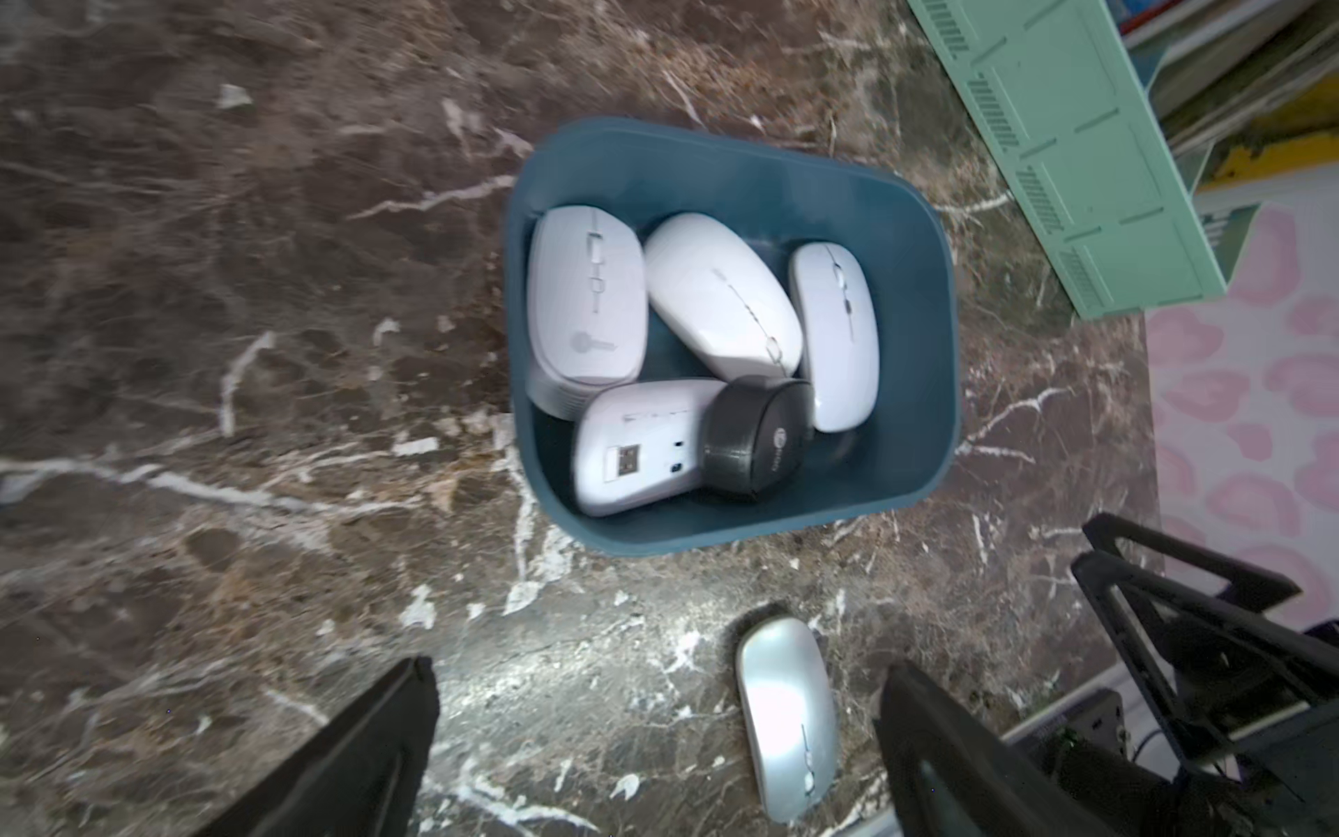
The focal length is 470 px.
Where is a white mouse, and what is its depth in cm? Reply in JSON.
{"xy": [718, 298], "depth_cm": 24.4}
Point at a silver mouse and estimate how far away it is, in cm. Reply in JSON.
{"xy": [778, 660], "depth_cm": 26.9}
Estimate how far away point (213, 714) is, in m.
0.184
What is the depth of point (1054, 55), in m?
0.307
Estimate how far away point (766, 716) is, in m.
0.262
